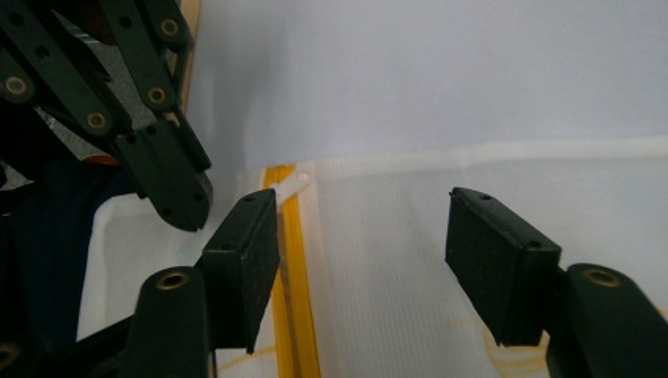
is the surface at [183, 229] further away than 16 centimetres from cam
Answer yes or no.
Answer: No.
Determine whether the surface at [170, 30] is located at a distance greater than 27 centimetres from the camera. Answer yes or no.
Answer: No.
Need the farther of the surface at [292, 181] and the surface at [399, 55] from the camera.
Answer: The surface at [399, 55].
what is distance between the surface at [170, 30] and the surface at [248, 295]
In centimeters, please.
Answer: ~9.3 centimetres.
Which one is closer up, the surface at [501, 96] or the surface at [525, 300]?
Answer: The surface at [525, 300].
